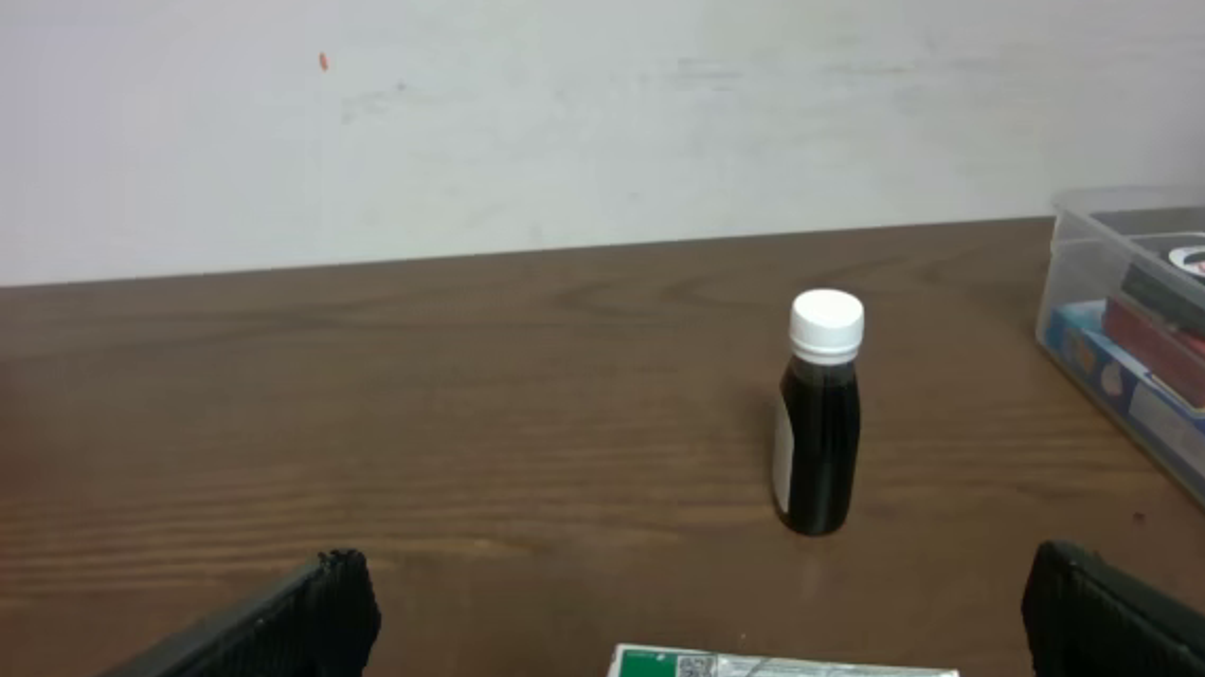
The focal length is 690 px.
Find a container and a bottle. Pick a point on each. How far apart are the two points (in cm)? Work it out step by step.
Container: at (1197, 324), depth ≈ 31.9 cm
Bottle: at (820, 403), depth ≈ 29.0 cm
Difference across the image ≈ 18.6 cm
Depth difference = 31.9 − 29.0 = 2.9 cm
Distance = √(difference across the image² + depth difference²) = √(18.6² + 2.9²) = 18.8 cm
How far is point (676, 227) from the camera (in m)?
0.614
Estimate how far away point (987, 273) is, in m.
0.550
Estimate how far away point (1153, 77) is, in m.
0.591
